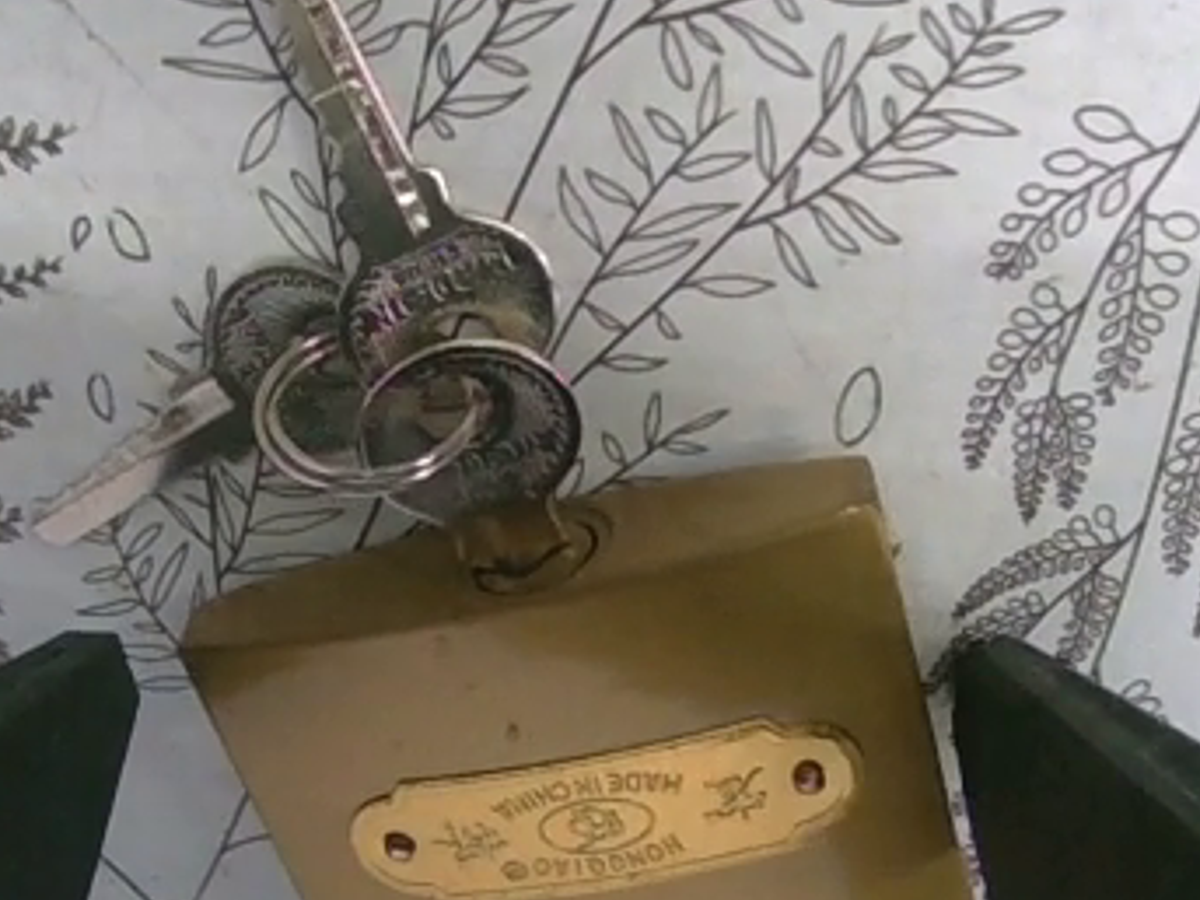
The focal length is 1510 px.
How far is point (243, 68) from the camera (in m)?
0.128
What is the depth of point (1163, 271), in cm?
13.1
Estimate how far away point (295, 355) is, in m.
0.138
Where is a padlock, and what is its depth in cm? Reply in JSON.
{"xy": [579, 747], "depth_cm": 13.9}
